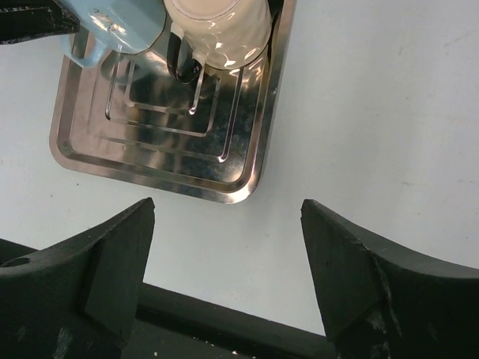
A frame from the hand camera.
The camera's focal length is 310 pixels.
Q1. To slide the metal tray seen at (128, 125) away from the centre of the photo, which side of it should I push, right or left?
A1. Right

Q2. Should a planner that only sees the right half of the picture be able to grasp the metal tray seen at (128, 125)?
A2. No

